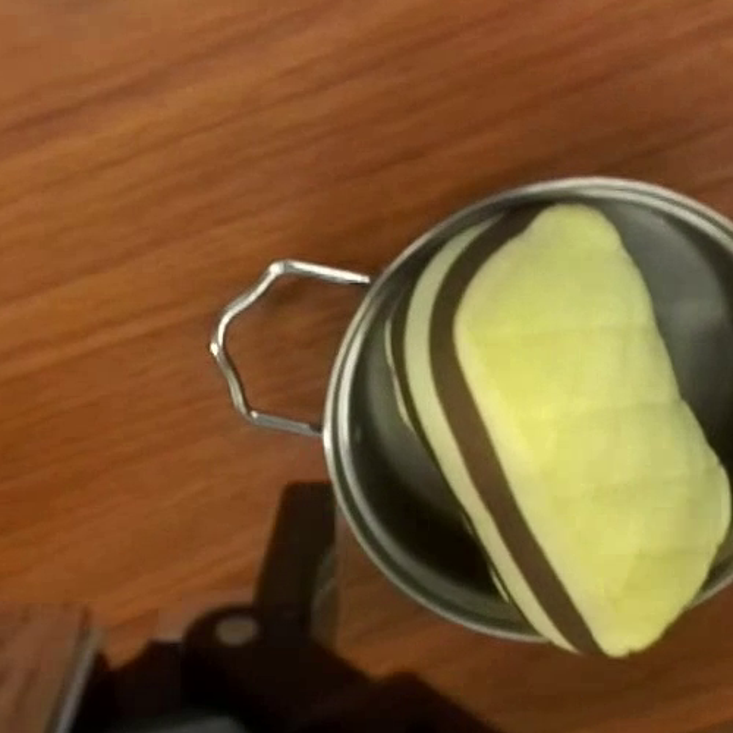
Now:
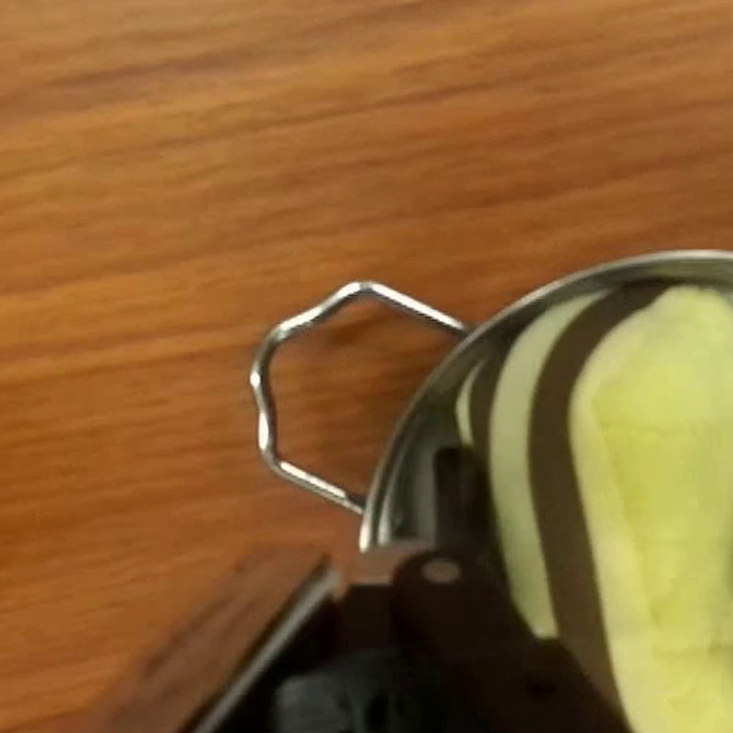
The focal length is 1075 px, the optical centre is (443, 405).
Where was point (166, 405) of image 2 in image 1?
[147, 373]
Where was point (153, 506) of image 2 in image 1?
[152, 454]
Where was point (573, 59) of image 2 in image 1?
[424, 41]
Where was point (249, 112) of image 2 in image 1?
[167, 127]
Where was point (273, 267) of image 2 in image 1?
[211, 250]
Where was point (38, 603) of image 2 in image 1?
[77, 544]
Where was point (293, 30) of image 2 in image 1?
[190, 55]
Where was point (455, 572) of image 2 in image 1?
on the gripper
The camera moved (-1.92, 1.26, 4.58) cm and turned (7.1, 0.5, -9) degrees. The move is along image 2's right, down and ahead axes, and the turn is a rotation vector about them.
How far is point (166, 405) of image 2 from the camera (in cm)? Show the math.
Same point in image 1: (147, 373)
Lens distortion: small
Without the rotation = (147, 373) rotated by (-7.1, -0.5, 9) degrees = (135, 459)
Shift in y = 459 - 405 = 54 px
Pixels from centre = 459 - 405 = 54 px
Depth = (focal length * move down - pixels from centre * move ahead) / shift = (1075 * 1.26 - 54 * 4.58) / 54 = (1354.5 - 247.32) / 54 = 1107.18 / 54 = 20.5 cm
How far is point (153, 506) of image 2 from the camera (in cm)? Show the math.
Same point in image 1: (152, 454)
Lens distortion: small
Without the rotation = (152, 454) rotated by (-7.1, -0.5, 9) degrees = (124, 541)
Shift in y = 541 - 506 = 35 px
Pixels from centre = 541 - 405 = 136 px
Depth = (focal length * move down - pixels from centre * move ahead) / shift = (1075 * 1.26 - 136 * 4.58) / 35 = (1354.5 - 622.88) / 35 = 731.62 / 35 = 20.9 cm
